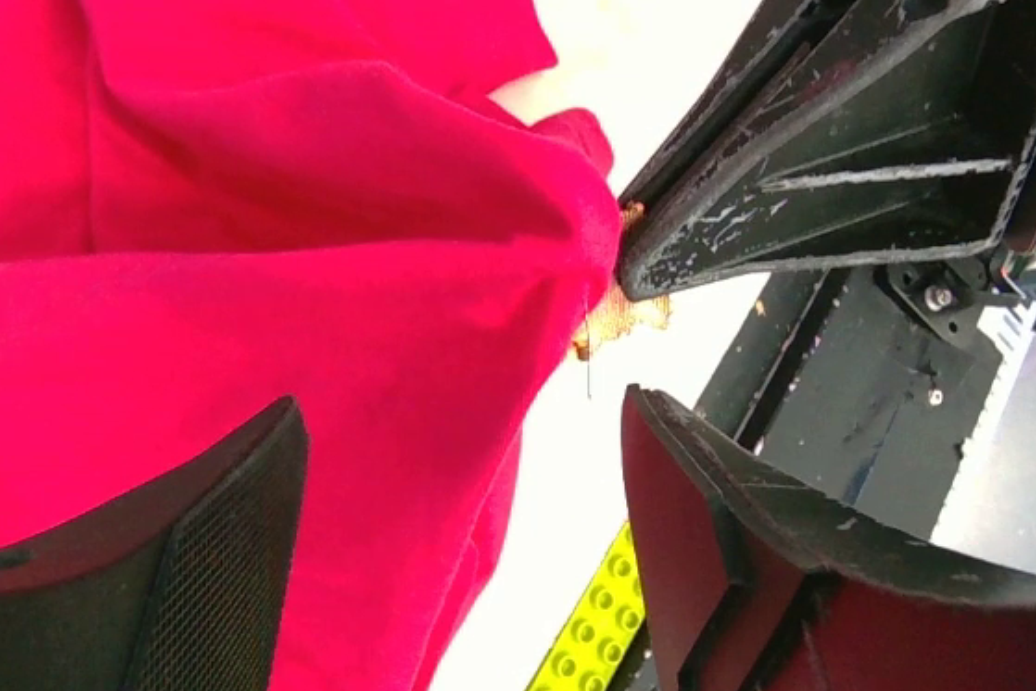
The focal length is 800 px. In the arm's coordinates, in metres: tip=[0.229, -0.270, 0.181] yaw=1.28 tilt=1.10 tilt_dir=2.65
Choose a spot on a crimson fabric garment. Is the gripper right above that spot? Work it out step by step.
Crimson fabric garment: pixel (206, 206)
Where the gripper would land: (402, 422)
Offset right in the picture: about -0.044 m
Offset up in the picture: about 0.074 m
Picture right, in the arm's axes = (cos(yaw), sin(yaw)) = (cos(1.28), sin(1.28)) = (0.287, 0.958)
Picture up, in the arm's axes = (-sin(yaw), cos(yaw)) = (-0.958, 0.287)
Move = offset right * picture right + offset up * picture up = -0.044 * (0.287, 0.958) + 0.074 * (-0.958, 0.287) = (-0.084, -0.021) m
Goal = tip + move = (0.229, -0.270) + (-0.084, -0.021) = (0.145, -0.291) m
Length of the move = sqrt((-0.084)^2 + (-0.021)^2) = 0.087 m
Lined up (within 0.02 m)? 0.087 >= 0.02, so no
